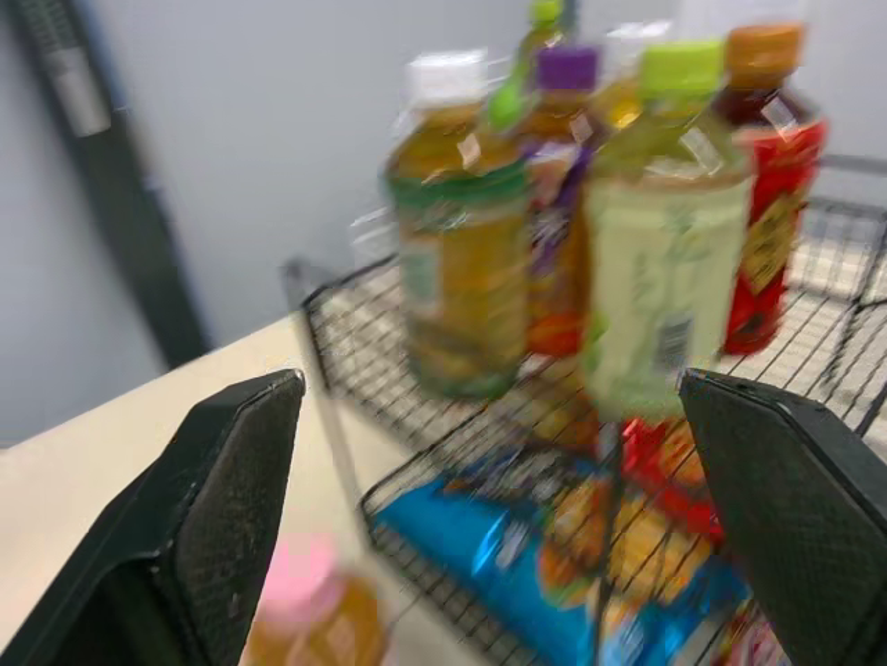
If the yellow bottle at (453, 179) is tapped gently on its left side as the camera sees it, so it shifts a bit, are the orange cap at (758, 49) and the yellow bottle at (453, 179) closer together or further apart afterwards?
Closer together.

Suppose a straight sweep across the picture passes the yellow bottle at (453, 179) and then the lime cap at (675, 68). Does it end on the left or right side?
Right.

If this photo were rotated 180 degrees, which side would the orange cap at (758, 49) be on, left or right?
Left.

Could a hand that only just wraps around the lime cap at (675, 68) manage to wrap around the yellow bottle at (453, 179)?
No.

If someone claimed the yellow bottle at (453, 179) is smaller than the lime cap at (675, 68), would they be in error?
Yes.

If the lime cap at (675, 68) shifted slightly left in the frame, would the horizontal distance between the lime cap at (675, 68) and the white cap at (451, 77) shrink?
Yes.

